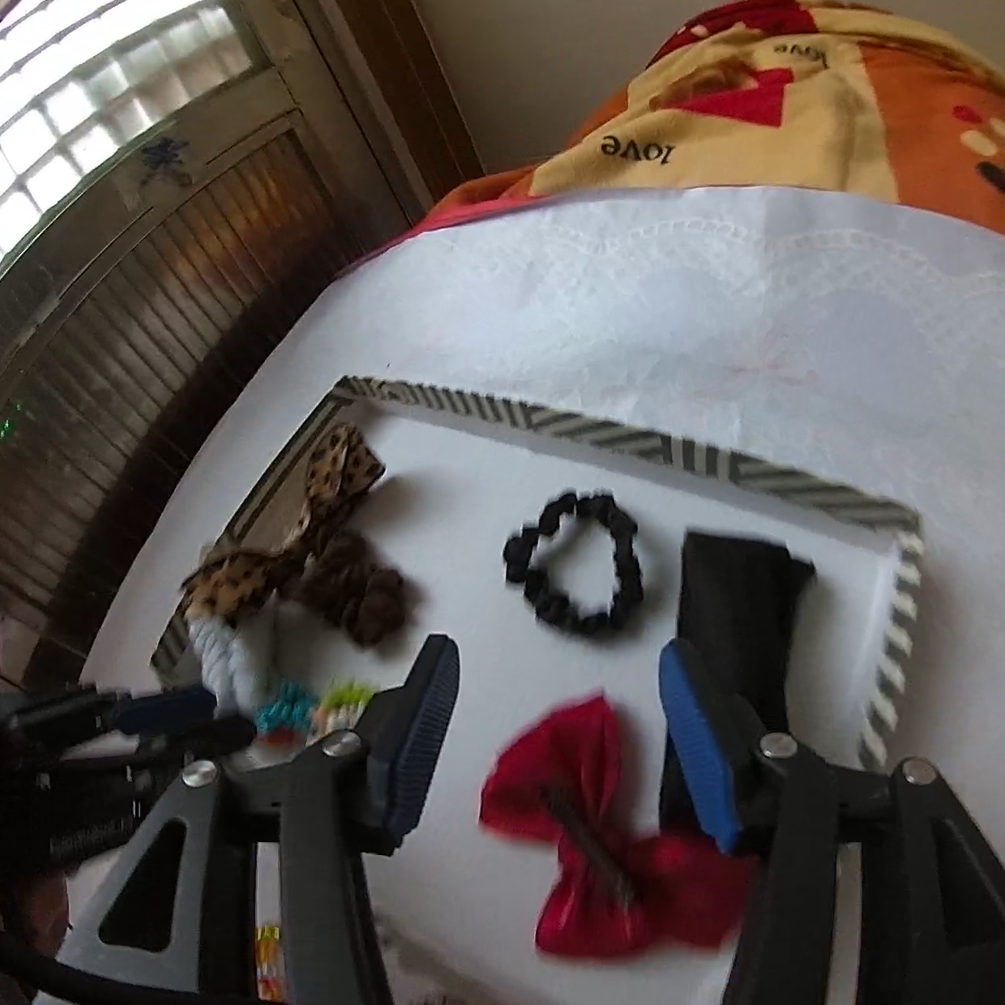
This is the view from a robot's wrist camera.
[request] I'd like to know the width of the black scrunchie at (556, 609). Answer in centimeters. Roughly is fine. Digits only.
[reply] 5
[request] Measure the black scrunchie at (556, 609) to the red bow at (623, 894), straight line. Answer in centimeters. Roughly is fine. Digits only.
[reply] 11
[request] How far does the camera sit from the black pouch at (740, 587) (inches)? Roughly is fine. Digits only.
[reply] 6
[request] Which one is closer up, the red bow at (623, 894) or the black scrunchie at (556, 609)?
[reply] red bow
